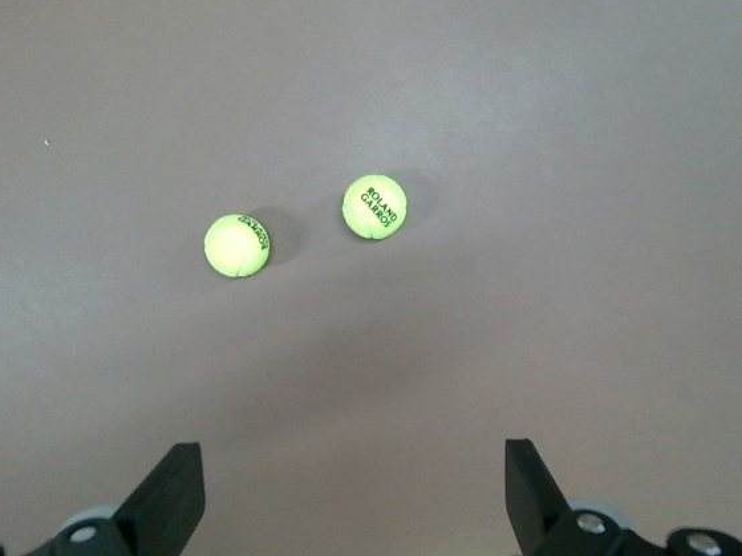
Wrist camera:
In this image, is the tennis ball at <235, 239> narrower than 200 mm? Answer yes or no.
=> yes
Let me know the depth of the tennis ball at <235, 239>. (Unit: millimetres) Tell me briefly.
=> 530 mm from the camera.
